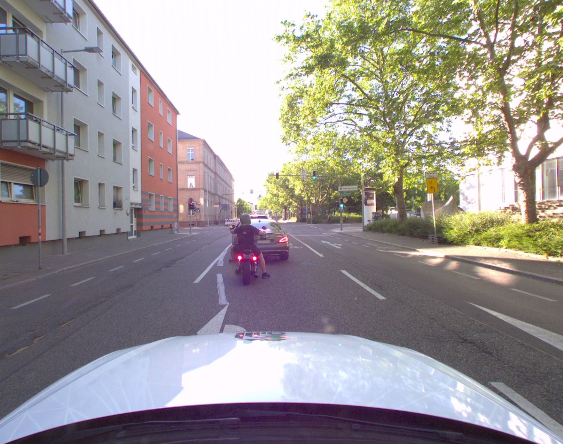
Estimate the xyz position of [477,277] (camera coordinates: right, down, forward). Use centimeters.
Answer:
(468, 133, 798)

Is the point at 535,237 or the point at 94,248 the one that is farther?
the point at 94,248

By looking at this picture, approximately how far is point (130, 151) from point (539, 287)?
20895mm

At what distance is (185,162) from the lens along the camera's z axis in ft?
155

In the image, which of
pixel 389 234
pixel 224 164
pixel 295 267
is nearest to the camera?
pixel 295 267

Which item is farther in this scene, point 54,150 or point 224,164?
point 224,164

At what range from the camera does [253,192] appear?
51772mm

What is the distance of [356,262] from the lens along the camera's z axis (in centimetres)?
1012

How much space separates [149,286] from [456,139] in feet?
59.8

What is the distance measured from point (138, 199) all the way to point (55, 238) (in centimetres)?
914

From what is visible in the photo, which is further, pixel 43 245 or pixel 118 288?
pixel 43 245

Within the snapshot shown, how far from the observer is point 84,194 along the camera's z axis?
14584 mm

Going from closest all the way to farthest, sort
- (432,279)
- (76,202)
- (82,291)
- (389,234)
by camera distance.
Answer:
(82,291) → (432,279) → (76,202) → (389,234)

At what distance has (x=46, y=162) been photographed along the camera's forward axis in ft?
38.0

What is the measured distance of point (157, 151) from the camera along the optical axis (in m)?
24.8

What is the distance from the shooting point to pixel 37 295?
20.6 feet

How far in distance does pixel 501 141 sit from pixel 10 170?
66.6 ft

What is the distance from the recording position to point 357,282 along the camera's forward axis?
23.6ft

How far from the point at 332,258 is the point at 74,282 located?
312 inches

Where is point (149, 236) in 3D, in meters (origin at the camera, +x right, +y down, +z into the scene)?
(-10.33, 1.07, 23.22)

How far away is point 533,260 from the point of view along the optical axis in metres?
9.91

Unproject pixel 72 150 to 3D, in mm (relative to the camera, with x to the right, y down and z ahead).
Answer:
(-8311, -2820, 11564)

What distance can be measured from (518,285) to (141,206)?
21.0 meters
